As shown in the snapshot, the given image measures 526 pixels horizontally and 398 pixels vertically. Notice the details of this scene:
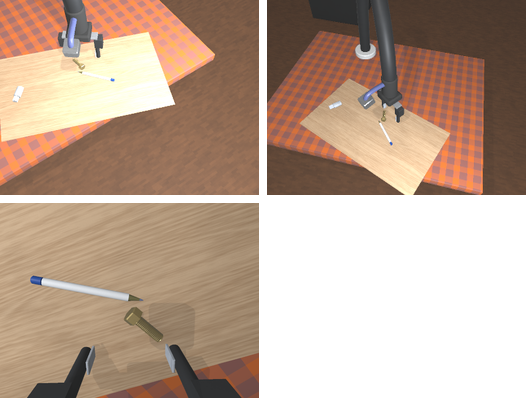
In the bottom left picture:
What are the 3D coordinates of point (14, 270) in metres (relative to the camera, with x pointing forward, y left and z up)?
(0.147, 0.109, 0.029)

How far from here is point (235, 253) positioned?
0.477ft

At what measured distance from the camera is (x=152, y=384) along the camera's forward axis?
7.35 inches

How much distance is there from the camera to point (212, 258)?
0.15m

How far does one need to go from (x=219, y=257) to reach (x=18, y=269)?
7.39 inches

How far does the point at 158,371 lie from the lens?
0.594 ft

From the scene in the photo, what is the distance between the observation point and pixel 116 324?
0.16 metres

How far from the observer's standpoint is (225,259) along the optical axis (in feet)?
0.48

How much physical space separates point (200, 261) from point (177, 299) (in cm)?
4.1

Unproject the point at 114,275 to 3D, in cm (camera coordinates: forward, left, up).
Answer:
(15.0, 1.4, 2.3)

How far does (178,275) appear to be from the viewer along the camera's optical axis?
0.494ft

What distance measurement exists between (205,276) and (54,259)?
0.465ft

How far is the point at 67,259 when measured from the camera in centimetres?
14.5

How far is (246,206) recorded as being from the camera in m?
0.13

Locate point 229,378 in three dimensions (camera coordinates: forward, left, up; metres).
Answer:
(0.185, -0.113, -0.088)
